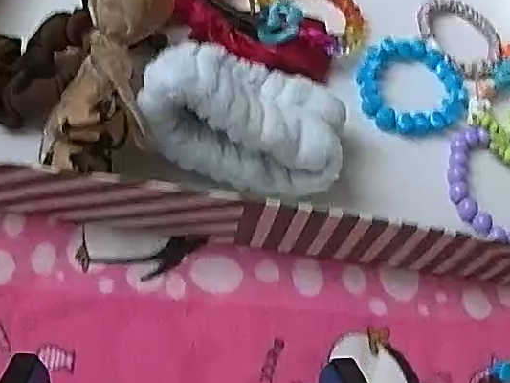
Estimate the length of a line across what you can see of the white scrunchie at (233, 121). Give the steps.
Physical span ≈ 7.9 cm
Opposite edges: (143, 85), (340, 159)
Apparent span = √((340 − 143)² + (159 − 85)²) = 210 px
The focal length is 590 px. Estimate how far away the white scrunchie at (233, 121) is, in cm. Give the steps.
Distance = focal length × physical span / apparent span = 590 × 7.9 / 210 = 22.2 cm
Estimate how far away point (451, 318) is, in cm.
21.9
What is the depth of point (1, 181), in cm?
20.6
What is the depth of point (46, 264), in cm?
22.1
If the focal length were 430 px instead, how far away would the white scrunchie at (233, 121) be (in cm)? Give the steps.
Distance = focal length × physical span / apparent span = 430 × 7.9 / 210 = 16.2 cm
